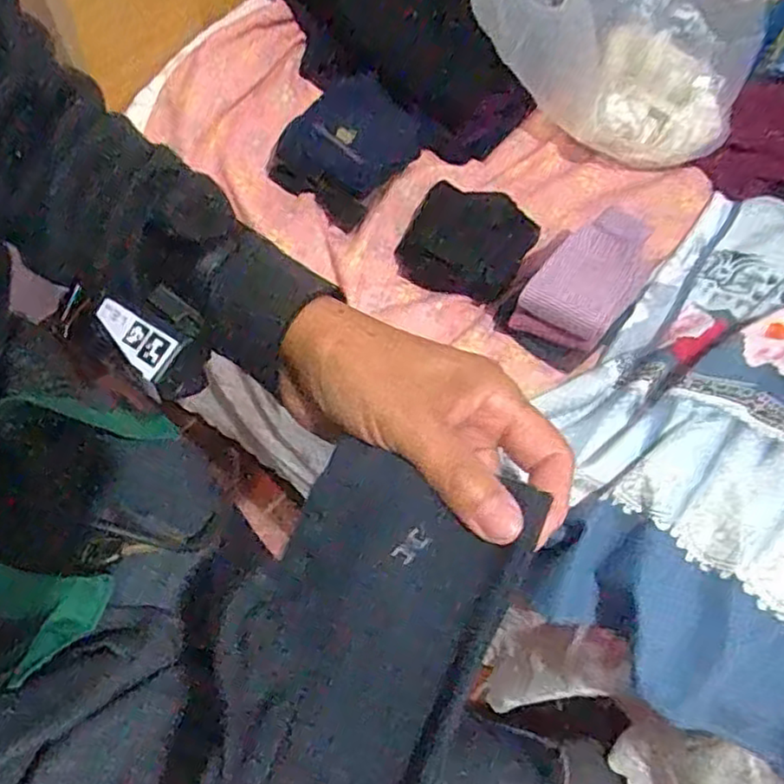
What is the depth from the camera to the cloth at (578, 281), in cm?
61.7
